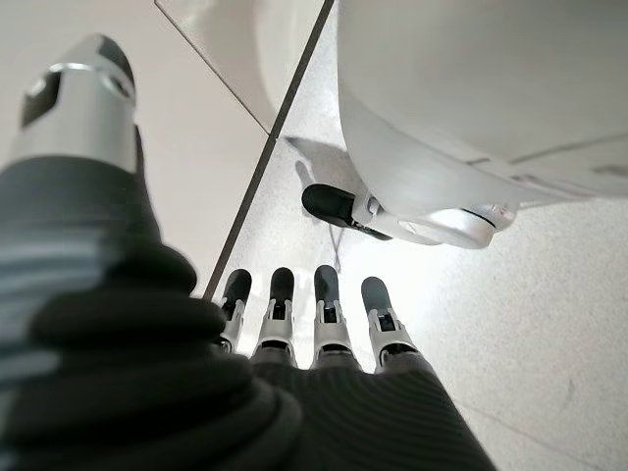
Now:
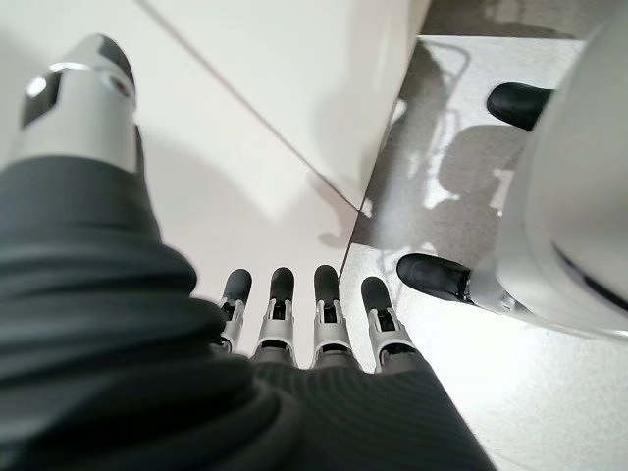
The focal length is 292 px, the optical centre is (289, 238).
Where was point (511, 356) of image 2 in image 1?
[389, 279]
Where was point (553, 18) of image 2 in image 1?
out of view
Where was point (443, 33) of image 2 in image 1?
out of view
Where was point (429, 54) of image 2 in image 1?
out of view
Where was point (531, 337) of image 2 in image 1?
[407, 262]
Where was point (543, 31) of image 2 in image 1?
out of view
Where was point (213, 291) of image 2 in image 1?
hidden
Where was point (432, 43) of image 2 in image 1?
out of view
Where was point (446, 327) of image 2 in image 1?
[341, 253]
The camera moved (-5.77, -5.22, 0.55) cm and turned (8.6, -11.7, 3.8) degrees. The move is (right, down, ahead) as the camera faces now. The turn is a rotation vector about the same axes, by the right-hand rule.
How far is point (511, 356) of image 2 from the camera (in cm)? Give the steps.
Match in image 1: (389, 279)
Lens distortion: small
Without the rotation = (389, 279) rotated by (-8.6, 11.7, -3.8) degrees = (471, 322)
Disparity in x = 471 - 511 = -40 px
Pixels from centre = 471 - 289 = 182 px
Depth = (focal length · move right - pixels from centre · move ahead) / disparity = (292 · (-5.77) - 182 · 0.55) / (-40) = (-1684.84 - 100.1) / (-40) = -1784.94 / (-40) = 44.6 cm
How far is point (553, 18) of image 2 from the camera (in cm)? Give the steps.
Match in image 1: out of view, so can't triangulate
Depth by eye ≈ 47.4 cm
